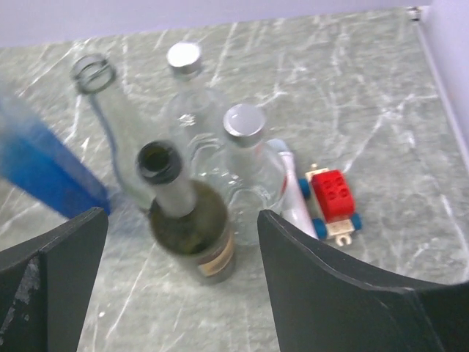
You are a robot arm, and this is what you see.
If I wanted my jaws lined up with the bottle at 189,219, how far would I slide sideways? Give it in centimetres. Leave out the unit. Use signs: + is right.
0.3
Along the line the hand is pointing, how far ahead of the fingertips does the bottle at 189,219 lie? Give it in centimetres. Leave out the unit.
5.6
